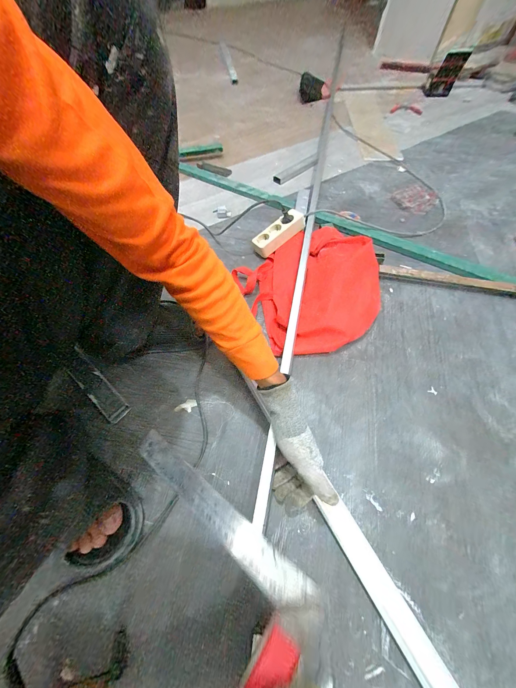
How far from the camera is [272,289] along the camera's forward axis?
58.8cm

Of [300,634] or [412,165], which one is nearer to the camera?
[300,634]

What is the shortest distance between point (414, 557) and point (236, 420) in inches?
13.97

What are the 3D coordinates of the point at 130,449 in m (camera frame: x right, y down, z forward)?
(-0.241, 0.199, 0.443)

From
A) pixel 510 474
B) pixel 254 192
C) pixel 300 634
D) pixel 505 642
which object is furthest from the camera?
pixel 254 192

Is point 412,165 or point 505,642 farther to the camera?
point 412,165

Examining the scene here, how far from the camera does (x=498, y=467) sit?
0.422 m

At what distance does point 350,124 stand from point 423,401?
1492 mm

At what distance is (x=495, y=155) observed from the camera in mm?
895

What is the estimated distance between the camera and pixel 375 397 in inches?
19.03

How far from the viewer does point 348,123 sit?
4.095 feet

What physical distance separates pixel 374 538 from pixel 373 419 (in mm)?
190

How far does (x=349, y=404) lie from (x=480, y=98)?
177.1 centimetres

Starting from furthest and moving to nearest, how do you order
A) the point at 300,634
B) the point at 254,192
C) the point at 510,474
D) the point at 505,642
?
the point at 254,192 → the point at 510,474 → the point at 505,642 → the point at 300,634

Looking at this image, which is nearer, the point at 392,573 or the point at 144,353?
the point at 392,573

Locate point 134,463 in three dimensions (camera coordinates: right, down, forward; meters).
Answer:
(-0.227, 0.220, 0.433)

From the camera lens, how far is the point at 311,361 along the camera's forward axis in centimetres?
53.0

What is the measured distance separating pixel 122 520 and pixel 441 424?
1.953 feet

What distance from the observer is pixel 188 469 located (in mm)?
339

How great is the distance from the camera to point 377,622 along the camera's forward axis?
1.086 ft

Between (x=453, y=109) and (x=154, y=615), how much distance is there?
2.137 metres

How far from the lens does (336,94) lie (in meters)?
1.549

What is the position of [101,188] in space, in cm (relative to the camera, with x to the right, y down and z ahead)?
(-13.5, -13.5, 20.4)
